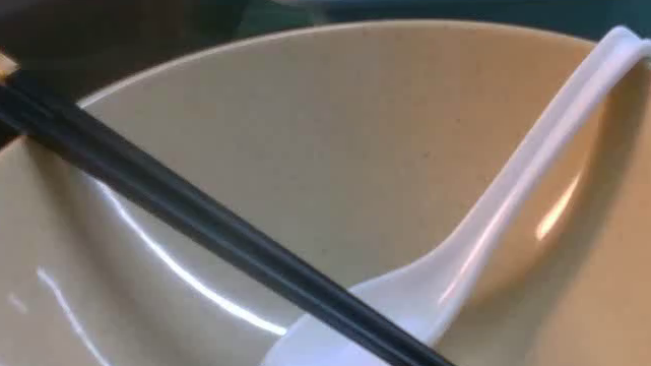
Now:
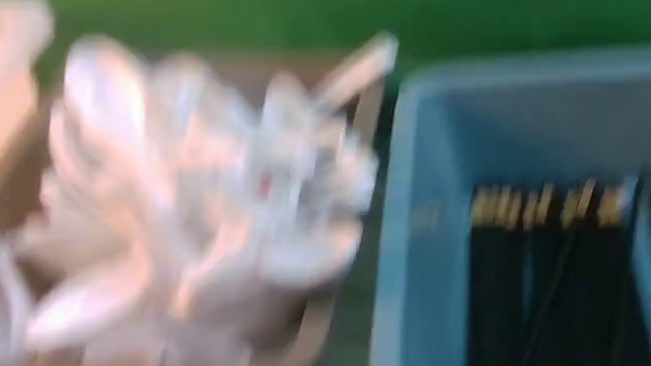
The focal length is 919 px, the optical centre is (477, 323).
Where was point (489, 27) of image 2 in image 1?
out of view
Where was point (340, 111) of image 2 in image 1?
out of view
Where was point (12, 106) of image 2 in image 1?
out of view
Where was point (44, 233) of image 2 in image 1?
out of view
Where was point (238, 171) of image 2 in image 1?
out of view
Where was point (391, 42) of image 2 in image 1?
out of view
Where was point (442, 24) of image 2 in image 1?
out of view
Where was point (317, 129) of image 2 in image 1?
out of view
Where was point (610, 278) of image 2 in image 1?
out of view
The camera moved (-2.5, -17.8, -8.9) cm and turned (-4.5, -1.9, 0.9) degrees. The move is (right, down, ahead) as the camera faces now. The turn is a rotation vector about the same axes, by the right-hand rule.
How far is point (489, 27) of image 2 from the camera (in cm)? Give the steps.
Match in image 1: out of view, so can't triangulate
Depth by eye ≈ 60.1 cm
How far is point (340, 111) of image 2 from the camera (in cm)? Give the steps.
Match in image 1: out of view, so can't triangulate
Depth by eye ≈ 57.5 cm
